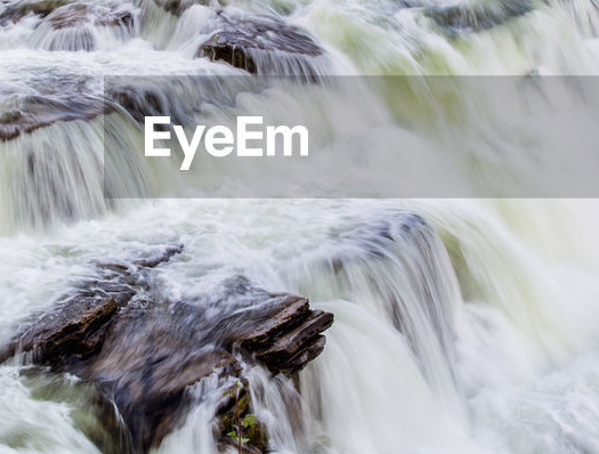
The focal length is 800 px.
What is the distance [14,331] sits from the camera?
8.30 metres

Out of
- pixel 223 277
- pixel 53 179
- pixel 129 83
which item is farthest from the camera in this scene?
pixel 129 83

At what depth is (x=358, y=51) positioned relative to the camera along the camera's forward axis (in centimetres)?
1514

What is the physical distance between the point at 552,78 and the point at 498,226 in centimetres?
611

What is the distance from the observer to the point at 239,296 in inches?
346

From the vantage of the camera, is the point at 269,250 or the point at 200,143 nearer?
the point at 269,250

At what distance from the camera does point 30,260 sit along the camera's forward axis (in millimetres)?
9785

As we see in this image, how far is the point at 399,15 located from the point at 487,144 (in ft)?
14.3

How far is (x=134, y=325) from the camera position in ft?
27.5

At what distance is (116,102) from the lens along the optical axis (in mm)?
12413

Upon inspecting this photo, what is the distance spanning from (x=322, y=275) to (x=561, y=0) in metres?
12.2

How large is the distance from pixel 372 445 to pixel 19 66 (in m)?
9.49

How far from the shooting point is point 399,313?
929 cm

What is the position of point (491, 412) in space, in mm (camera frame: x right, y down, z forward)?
(2035, 1928, 8701)

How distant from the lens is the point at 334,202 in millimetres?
11507

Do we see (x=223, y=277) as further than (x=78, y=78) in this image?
No

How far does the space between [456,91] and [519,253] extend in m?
4.91

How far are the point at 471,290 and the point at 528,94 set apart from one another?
7.11 meters

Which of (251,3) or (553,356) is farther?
(251,3)

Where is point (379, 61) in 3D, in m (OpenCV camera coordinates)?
(1.53, -3.19, 15.00)

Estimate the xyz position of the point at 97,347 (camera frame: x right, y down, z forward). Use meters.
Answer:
(-2.00, 1.16, 8.21)

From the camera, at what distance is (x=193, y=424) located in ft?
23.9

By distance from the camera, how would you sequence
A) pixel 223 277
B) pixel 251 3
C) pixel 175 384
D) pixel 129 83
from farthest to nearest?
pixel 251 3, pixel 129 83, pixel 223 277, pixel 175 384
